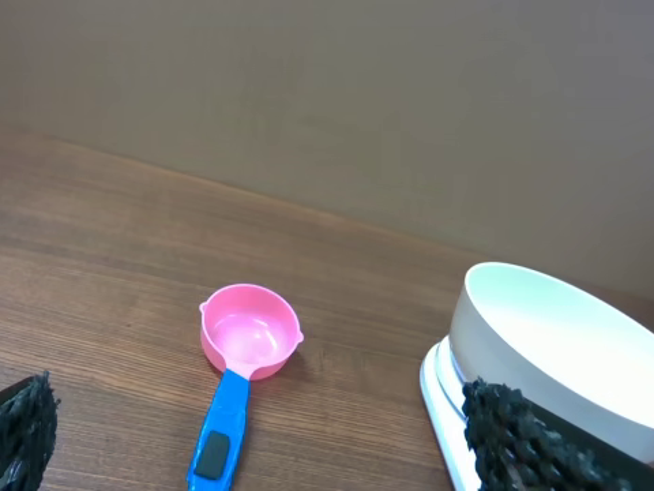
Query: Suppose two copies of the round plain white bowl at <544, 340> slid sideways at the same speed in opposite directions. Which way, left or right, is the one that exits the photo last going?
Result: left
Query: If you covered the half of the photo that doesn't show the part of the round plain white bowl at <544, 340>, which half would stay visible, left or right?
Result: right
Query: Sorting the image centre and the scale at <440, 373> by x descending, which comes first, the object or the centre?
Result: the object
